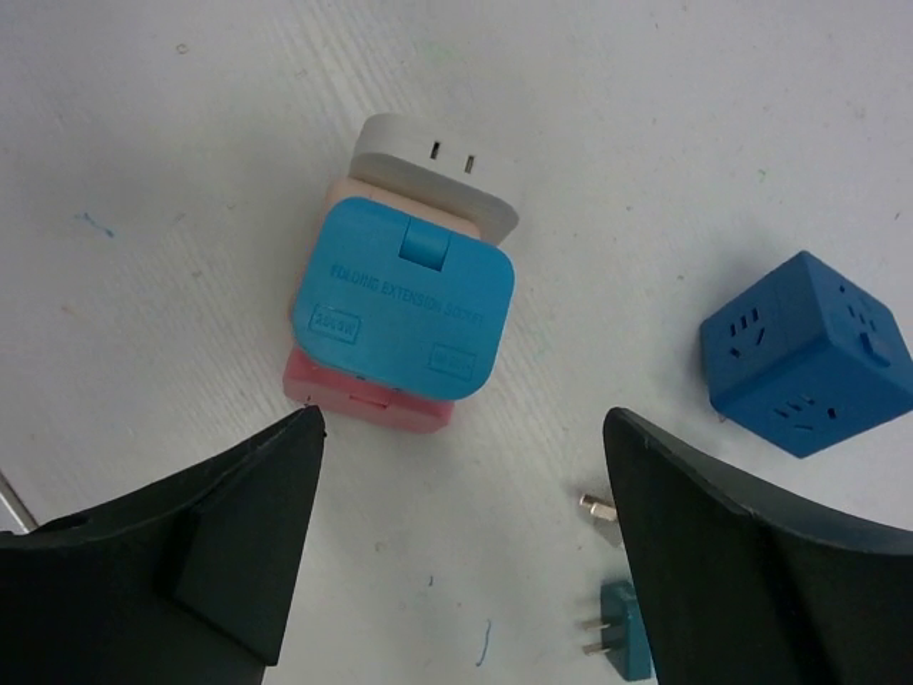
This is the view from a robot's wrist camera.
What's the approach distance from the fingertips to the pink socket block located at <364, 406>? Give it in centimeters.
About 4 centimeters.
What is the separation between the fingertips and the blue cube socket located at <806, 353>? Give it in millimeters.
149 millimeters away.
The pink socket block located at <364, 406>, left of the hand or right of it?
The pink socket block located at <364, 406>? left.
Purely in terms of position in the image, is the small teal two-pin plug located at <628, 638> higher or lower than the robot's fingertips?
In the image, the small teal two-pin plug located at <628, 638> appears lower than the robot's fingertips.
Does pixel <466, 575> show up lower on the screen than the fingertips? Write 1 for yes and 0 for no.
1.
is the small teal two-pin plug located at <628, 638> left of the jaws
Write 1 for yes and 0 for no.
0
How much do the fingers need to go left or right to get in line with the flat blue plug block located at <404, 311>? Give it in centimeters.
Looks like 2 centimeters left.
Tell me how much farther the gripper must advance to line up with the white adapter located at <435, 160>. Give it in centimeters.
Around 9 centimeters to go.
